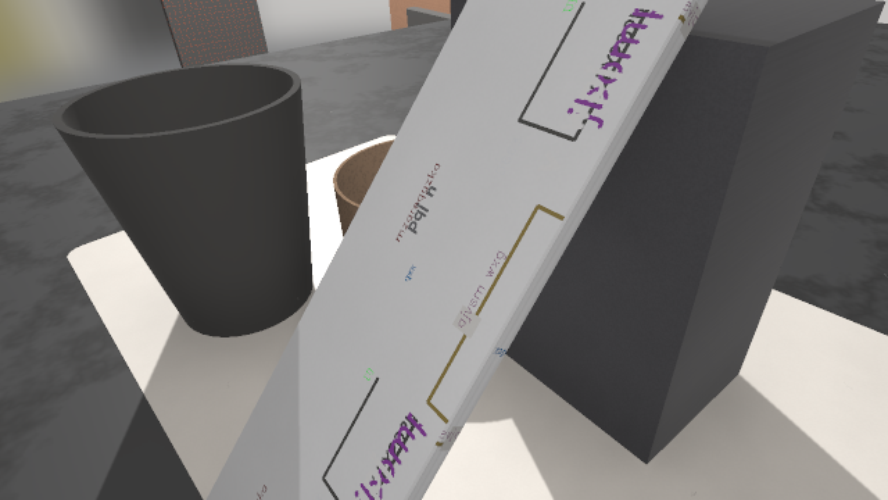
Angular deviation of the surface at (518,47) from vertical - 41 deg
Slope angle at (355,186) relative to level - 90 deg
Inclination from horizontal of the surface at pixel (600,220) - 90 deg
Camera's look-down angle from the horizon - 34 deg
